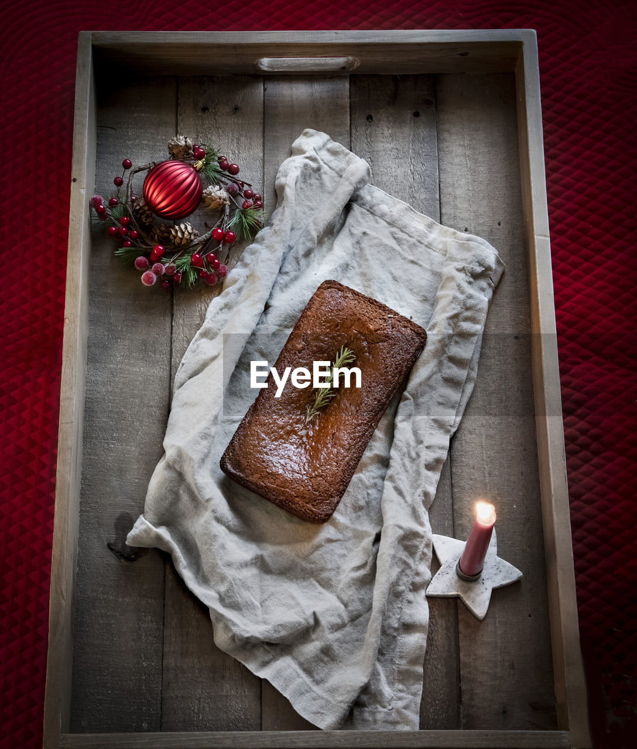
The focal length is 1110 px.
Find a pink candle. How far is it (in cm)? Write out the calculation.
Location: (478, 540)
Edges: (468, 577), (487, 502)
Size in the image = √((487 - 468)² + (577 - 502)²) = 77 px
True size ≈ 6.8 cm
Distance = focal length × true size / size in the image = 1110 × 6.8 / 77 = 98.0 cm
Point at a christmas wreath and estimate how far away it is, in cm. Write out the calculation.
Location: (174, 206)
Edges: (113, 237), (251, 189)
Size in the image = √((251 - 113)² + (237 - 189)²) = 146 px
True size ≈ 14.5 cm
Distance = focal length × true size / size in the image = 1110 × 14.5 / 146 = 110.2 cm
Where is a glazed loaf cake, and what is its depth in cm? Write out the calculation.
Location: (346, 416)
Edges: (270, 499), (380, 303)
Size in the image = √((380 - 270)² + (499 - 303)²) = 225 px
True size ≈ 21.3 cm
Distance = focal length × true size / size in the image = 1110 × 21.3 / 225 = 105.1 cm
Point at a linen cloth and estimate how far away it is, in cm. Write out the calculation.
Location: (379, 524)
Edges: (297, 708), (351, 155)
Size in the image = √((351 - 297)² + (708 - 155)²) = 556 px
True size ≈ 52.4 cm
Distance = focal length × true size / size in the image = 1110 × 52.4 / 556 = 104.6 cm
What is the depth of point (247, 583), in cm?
102.0
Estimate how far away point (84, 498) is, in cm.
105.7
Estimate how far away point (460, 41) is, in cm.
113.0
